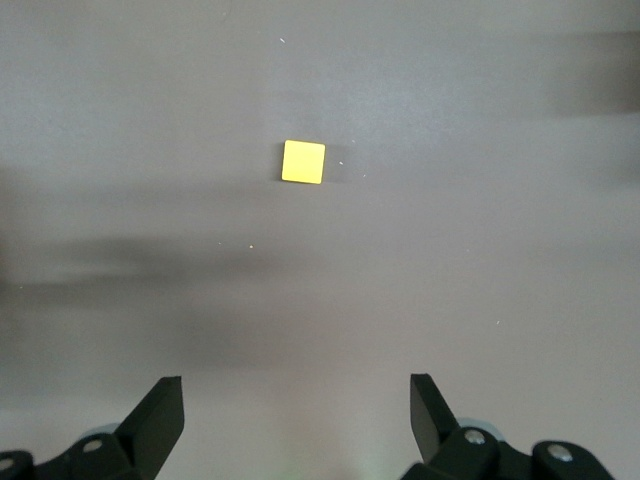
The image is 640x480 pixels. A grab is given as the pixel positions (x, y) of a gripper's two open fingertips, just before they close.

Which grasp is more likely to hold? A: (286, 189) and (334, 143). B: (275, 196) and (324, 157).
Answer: A

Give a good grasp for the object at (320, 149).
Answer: [[277, 158], [330, 164]]

